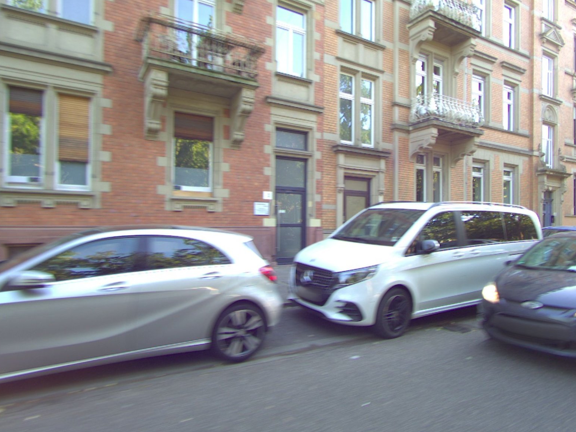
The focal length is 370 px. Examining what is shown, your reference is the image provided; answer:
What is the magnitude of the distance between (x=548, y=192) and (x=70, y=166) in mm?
21151

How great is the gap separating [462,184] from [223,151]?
402 inches

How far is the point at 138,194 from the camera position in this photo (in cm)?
878

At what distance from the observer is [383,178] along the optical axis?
12969mm

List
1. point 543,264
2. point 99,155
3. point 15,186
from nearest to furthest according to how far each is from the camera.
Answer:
point 543,264
point 15,186
point 99,155

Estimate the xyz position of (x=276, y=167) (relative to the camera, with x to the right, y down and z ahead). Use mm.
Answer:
(-336, -1397, 10946)

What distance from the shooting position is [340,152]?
1179 centimetres

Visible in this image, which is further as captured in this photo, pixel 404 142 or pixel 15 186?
pixel 404 142

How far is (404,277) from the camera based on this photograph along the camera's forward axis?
5133 millimetres

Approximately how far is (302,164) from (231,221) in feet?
10.0

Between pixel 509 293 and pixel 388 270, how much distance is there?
56.3 inches

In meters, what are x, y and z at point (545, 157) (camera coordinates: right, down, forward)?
(13.13, -2.89, 18.86)

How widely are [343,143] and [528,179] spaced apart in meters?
11.5

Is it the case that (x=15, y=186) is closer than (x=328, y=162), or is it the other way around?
(x=15, y=186)

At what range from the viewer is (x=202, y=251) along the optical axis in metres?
4.02

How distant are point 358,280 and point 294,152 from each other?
6.86m

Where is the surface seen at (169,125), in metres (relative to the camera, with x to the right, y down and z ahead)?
(-3.02, -2.21, 9.27)

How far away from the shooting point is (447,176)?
574 inches

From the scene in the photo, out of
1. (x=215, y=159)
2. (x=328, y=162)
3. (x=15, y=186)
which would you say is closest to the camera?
(x=15, y=186)

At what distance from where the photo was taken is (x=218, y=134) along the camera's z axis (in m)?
9.88

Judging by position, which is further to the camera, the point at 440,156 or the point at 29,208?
the point at 440,156

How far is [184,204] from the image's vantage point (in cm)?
936

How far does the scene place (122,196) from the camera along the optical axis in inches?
339
